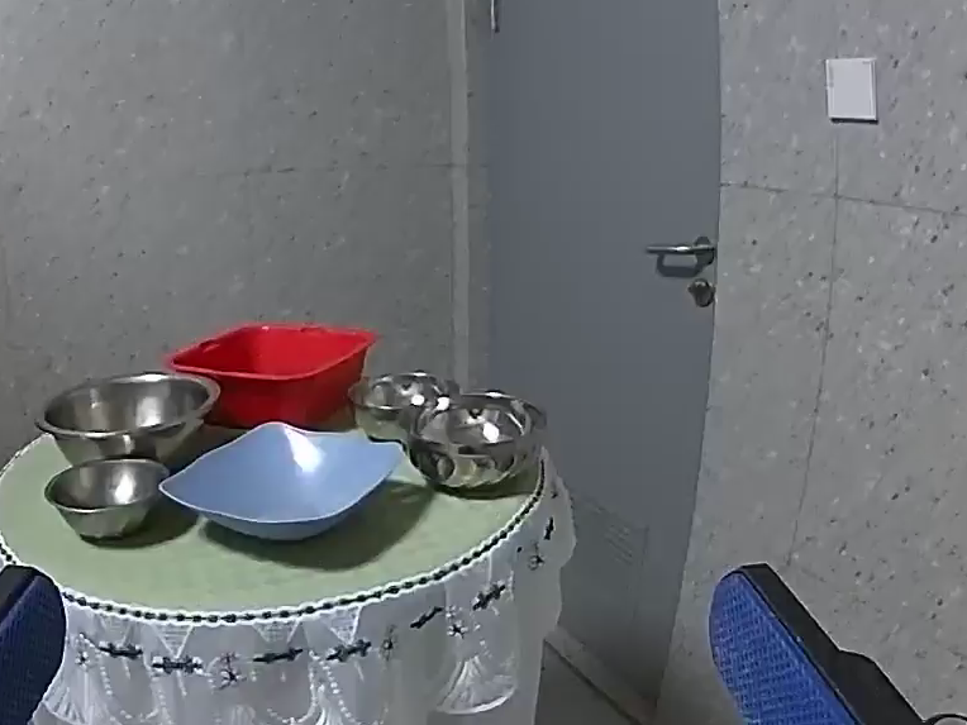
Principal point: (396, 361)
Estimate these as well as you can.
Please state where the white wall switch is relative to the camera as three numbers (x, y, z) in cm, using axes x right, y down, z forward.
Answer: (64.6, -36.8, 89.3)
